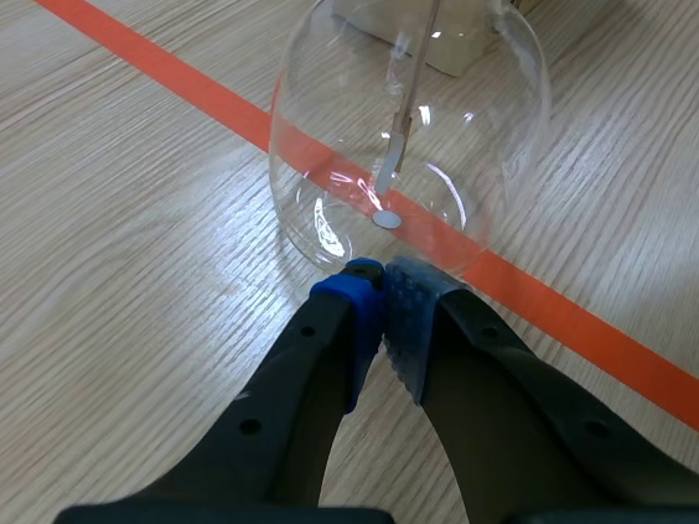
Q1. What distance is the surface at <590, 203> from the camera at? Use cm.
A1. 22.8 cm or so.

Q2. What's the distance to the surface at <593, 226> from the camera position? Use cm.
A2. Estimated at 22.0 cm.

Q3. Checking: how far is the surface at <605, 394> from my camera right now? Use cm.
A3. Depth: 17.8 cm.

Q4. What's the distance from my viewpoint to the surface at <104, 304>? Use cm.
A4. It's about 18.0 cm away.

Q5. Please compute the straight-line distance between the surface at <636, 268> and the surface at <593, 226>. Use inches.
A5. It's about 1.0 in.

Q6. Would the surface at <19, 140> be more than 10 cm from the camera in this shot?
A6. yes

